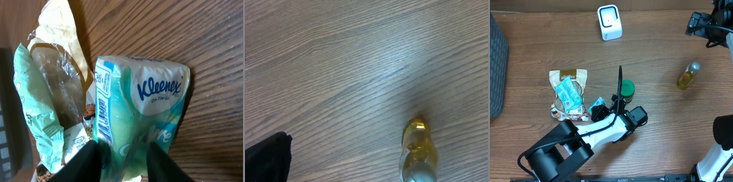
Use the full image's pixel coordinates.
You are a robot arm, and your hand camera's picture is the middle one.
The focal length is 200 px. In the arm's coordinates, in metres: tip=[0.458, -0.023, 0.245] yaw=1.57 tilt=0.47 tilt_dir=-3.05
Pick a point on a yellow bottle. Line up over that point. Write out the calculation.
Yellow bottle: at (417, 151)
Where the gripper would land: (403, 96)
Offset right in the picture ~ 0.018 m
Offset up in the picture ~ -0.045 m
Picture right, in the arm's axes = (cos(yaw), sin(yaw)) = (cos(1.57), sin(1.57)) = (0.001, 1.000)
Picture up, in the arm's axes = (-sin(yaw), cos(yaw)) = (-1.000, 0.001)
Move = offset right * picture right + offset up * picture up = 0.018 * (0.001, 1.000) + (-0.045) * (-1.000, 0.001) = (0.045, 0.018) m
Goal = tip + move = (0.458, -0.023) + (0.045, 0.018) = (0.503, -0.005) m
Distance to move = sqrt(0.045**2 + 0.018**2) = 0.048 m
Lined up already (within 0.02 m)? 0.048 >= 0.02, so no
